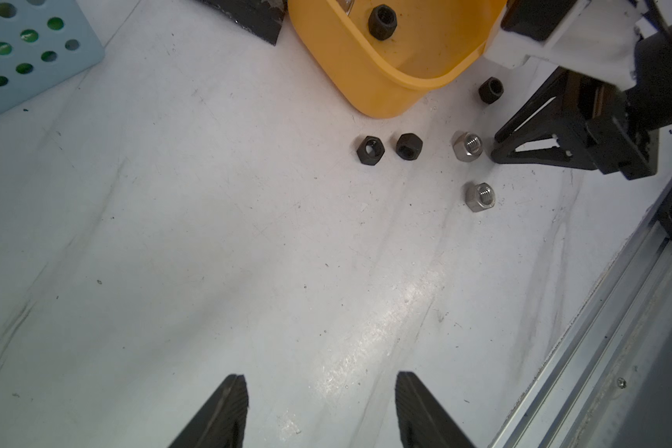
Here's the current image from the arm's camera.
> Looking down the gripper's axis, how far ahead of the tips is the black nut at x=370, y=151? Use millimetres. A rough figure will do. Just the number.
179
> How far is the silver nut at x=479, y=195 from the end of the gripper fingers? Use millimetres. A rough figure will do. Just the number.
238
> In this wrist-cam shot, is the black nut at x=370, y=151 on the left or the right side of the fingers?
right
> How far off are the gripper fingertips from the yellow box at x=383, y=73? Use millimetres. A rough figure will do. Just the number.
179
> vertical offset of the black nut at x=370, y=151 from the tool axis in the gripper's frame? Use millimetres. A rough figure will do.
up 43
